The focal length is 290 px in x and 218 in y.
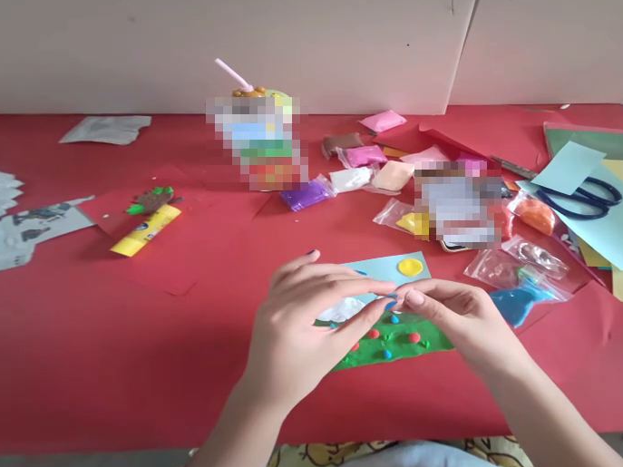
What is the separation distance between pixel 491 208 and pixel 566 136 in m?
0.260

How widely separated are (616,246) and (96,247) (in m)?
0.686

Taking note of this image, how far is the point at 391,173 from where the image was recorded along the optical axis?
1.378 feet

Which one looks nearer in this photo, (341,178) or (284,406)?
(284,406)

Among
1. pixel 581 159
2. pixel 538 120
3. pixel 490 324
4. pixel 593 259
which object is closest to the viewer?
pixel 490 324

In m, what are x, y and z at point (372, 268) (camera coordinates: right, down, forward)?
(0.078, 0.058, 0.365)

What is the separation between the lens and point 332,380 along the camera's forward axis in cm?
31.7

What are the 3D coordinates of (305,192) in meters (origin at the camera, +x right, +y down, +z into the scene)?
(-0.005, -0.078, 0.436)

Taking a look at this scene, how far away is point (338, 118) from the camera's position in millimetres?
518

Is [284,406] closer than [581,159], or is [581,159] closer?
[284,406]

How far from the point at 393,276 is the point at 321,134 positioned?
35.1cm

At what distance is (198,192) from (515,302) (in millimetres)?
484

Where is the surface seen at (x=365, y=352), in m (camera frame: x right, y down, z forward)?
(0.059, 0.166, 0.318)

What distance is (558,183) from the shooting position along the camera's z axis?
13.66 inches

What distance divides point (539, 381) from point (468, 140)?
0.451m

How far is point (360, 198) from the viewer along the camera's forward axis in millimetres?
431

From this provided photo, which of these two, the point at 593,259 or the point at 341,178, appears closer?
the point at 593,259

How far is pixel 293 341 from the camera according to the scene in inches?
7.55

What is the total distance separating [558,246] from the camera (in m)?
0.318

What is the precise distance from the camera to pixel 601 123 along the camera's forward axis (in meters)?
0.396

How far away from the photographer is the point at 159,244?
1.537 ft

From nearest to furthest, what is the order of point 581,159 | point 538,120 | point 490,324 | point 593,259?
point 490,324
point 593,259
point 581,159
point 538,120

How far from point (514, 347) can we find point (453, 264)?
0.161 m
